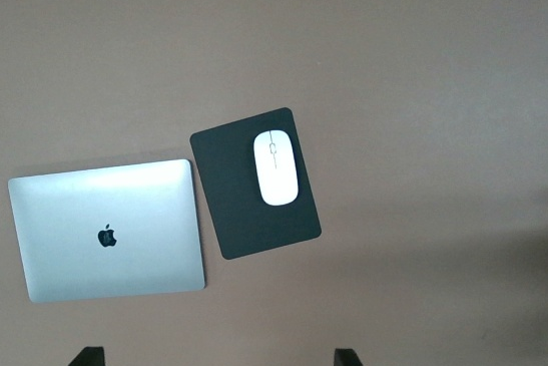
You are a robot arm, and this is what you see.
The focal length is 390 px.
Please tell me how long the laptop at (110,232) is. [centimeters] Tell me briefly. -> From one end to the other, the laptop at (110,232) is roughly 30.5 centimeters.
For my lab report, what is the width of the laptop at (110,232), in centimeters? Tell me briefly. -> From the image, the width of the laptop at (110,232) is estimated at 21.2 centimeters.
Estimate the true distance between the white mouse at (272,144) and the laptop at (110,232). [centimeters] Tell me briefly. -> The distance of the white mouse at (272,144) from the laptop at (110,232) is about 29.6 centimeters.
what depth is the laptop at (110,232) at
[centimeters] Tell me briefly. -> Measured from the camera, the laptop at (110,232) is 63.2 centimeters away.
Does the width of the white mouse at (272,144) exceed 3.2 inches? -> no
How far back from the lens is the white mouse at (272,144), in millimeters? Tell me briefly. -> Along the camera's viewing axis, the white mouse at (272,144) is 579 millimeters out.
